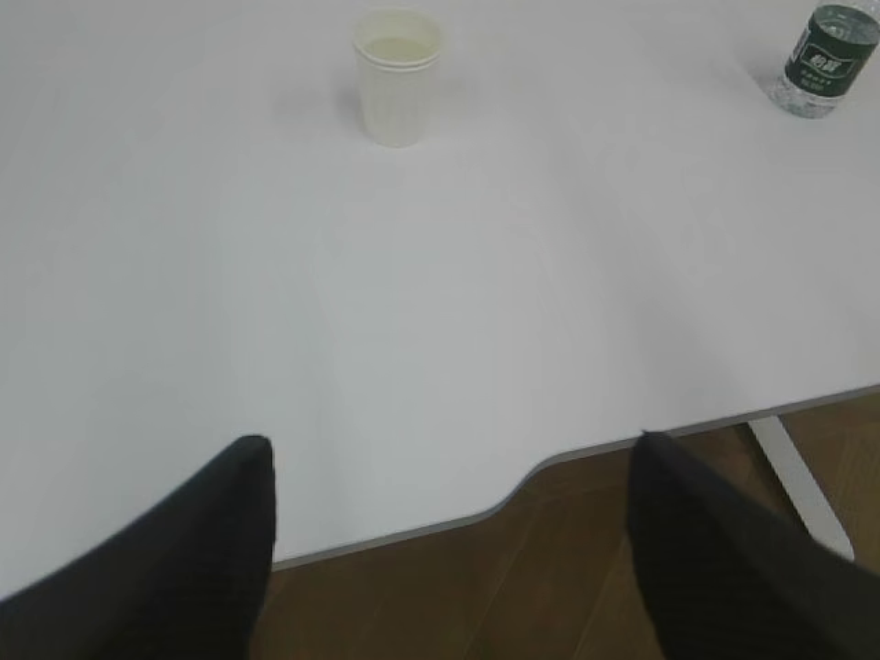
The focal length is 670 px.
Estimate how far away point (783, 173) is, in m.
0.579
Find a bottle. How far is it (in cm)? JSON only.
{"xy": [824, 58], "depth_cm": 58.8}
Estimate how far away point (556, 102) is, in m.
0.616
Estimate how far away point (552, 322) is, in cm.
47.1
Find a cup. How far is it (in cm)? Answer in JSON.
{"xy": [396, 76], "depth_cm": 50.9}
